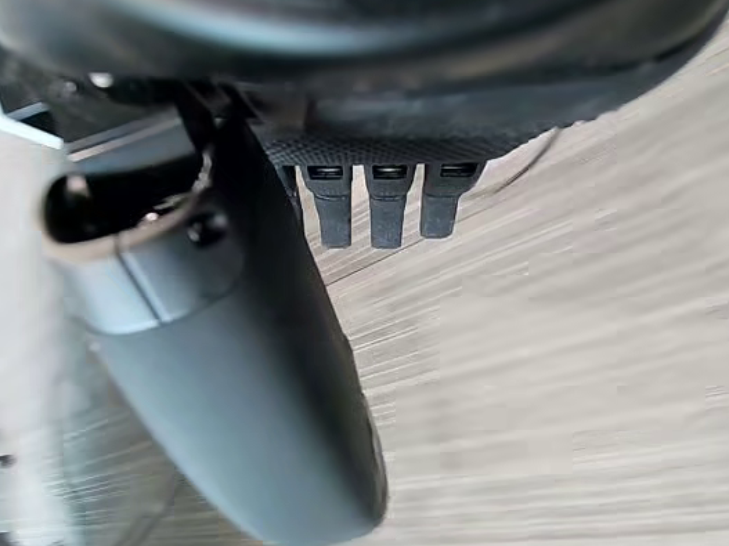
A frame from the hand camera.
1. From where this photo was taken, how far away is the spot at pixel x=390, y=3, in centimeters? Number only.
4.0
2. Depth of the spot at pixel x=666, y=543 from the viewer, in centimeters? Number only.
51.0
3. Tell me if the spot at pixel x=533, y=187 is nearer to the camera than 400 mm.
no
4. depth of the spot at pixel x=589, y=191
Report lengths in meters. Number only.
0.622
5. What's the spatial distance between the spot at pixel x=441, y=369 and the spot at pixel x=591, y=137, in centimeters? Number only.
43.1
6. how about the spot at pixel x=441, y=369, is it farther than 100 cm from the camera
no
